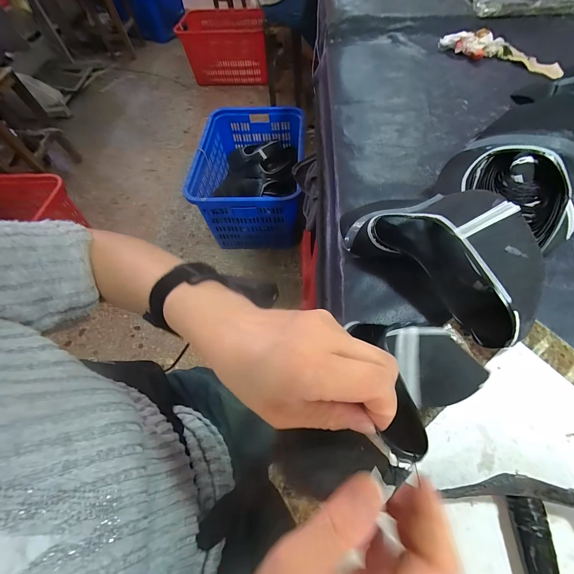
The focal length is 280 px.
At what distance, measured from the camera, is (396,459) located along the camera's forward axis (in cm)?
14.9

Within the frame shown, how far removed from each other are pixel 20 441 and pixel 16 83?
1.91 m

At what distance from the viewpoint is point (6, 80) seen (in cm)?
132.4

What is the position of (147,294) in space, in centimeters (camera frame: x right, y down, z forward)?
(-13.0, 0.6, 27.3)

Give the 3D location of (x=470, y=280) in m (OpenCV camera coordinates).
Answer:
(0.230, -0.008, 0.339)

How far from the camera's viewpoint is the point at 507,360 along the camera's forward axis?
0.29m

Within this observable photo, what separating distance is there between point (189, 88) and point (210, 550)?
2482mm

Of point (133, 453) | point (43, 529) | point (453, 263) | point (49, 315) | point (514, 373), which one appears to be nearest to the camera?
point (43, 529)

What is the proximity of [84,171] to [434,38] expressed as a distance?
1.77 meters

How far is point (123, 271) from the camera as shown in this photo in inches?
10.44

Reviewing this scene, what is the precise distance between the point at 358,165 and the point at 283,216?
0.64 m

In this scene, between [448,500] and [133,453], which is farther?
[448,500]

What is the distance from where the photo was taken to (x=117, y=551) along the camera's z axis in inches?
6.75

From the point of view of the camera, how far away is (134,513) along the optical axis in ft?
0.61

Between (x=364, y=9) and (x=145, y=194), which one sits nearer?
(x=364, y=9)

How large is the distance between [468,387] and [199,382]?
365 millimetres

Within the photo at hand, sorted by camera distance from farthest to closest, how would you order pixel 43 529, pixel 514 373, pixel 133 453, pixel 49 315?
1. pixel 514 373
2. pixel 49 315
3. pixel 133 453
4. pixel 43 529

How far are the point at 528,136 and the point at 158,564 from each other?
0.59 metres

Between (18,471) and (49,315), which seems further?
(49,315)

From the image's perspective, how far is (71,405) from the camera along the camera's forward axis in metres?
0.18

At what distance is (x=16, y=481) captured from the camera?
150 millimetres

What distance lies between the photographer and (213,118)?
1325 millimetres

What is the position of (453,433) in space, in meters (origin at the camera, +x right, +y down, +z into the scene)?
(0.161, 0.140, 0.266)
